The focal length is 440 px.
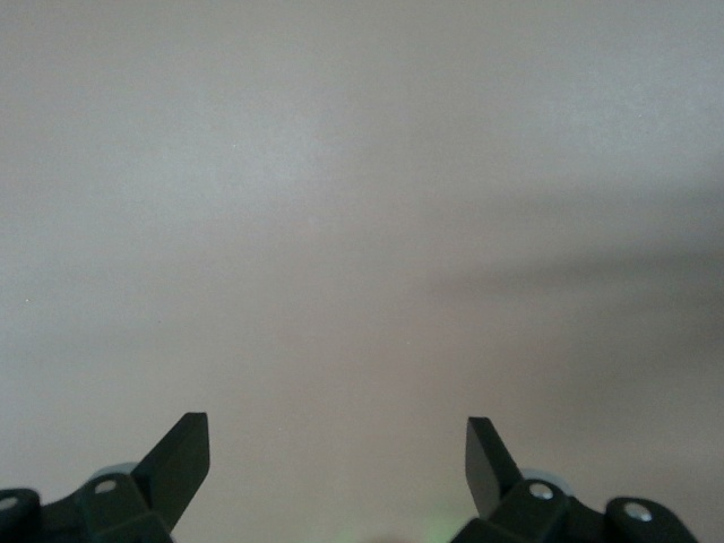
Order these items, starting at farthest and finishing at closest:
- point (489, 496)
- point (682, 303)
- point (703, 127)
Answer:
1. point (682, 303)
2. point (703, 127)
3. point (489, 496)

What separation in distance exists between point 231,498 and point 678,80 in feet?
2.703

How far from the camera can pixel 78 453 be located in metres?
0.669

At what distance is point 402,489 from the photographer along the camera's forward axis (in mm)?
644

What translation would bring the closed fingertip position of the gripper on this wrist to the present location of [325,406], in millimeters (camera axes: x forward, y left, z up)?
(462, 47, -124)

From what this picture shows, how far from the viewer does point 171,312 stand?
0.612 m

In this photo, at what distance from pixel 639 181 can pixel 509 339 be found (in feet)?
0.834

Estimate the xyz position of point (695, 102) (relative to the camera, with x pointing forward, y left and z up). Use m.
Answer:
(0.515, -0.390, 0.206)

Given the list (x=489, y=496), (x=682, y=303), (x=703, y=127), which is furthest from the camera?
(x=682, y=303)

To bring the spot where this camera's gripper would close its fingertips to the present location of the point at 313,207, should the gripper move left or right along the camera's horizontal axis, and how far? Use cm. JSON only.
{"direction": "left", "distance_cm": 5.7}

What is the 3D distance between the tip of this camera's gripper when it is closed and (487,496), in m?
0.059

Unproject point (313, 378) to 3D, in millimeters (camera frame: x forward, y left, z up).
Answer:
(618, 73, -144)

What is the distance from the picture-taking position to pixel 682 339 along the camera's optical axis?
572 mm

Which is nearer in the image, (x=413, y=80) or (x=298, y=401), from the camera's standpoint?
(x=413, y=80)

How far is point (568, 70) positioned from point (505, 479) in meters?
0.540

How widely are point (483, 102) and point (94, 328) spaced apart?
0.612 meters

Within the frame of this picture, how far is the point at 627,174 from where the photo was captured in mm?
536

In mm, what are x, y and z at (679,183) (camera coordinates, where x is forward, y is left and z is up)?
(534, -386, 114)

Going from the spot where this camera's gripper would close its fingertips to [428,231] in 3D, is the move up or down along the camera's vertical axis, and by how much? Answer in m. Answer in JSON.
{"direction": "up", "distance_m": 0.120}

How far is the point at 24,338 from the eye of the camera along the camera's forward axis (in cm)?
63.5

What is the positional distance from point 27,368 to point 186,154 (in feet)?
1.333

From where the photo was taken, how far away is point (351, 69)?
532 mm

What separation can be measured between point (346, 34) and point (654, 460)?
702 millimetres

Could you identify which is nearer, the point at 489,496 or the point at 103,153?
the point at 489,496

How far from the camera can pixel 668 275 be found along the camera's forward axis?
21.93 inches

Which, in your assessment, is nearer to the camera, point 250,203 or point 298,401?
point 250,203

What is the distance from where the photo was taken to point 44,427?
26.11 inches
